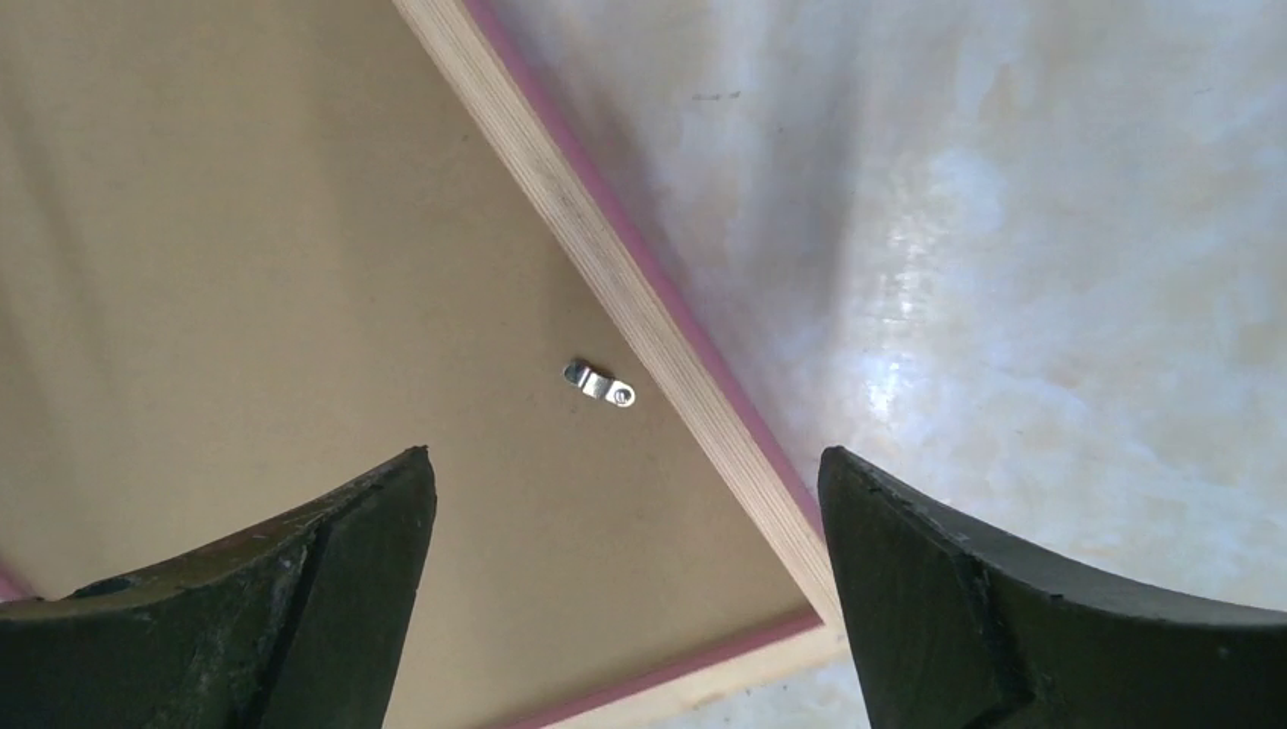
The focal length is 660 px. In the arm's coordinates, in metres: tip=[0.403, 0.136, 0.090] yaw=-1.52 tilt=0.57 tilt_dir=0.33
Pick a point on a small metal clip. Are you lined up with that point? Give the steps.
Small metal clip: pixel (592, 380)
Where the gripper would land: (662, 375)
Gap right in the image ≈ -0.023 m
Gap up in the image ≈ -0.004 m
Image right, in the arm's axes = (cos(yaw), sin(yaw)) = (cos(-1.52), sin(-1.52)) = (0.051, -0.999)
Image up, in the arm's axes = (-sin(yaw), cos(yaw)) = (0.999, 0.051)
Move = gap right × image right + gap up × image up = -0.023 × (0.051, -0.999) + (-0.004) × (0.999, 0.051) = (-0.005, 0.023) m
Goal = tip + move = (0.403, 0.136) + (-0.005, 0.023) = (0.398, 0.159) m
Distance to move = √((-0.005)² + 0.023²) = 0.024 m
Lined up (within 0.02 m)? 0.024 ≥ 0.02, so no
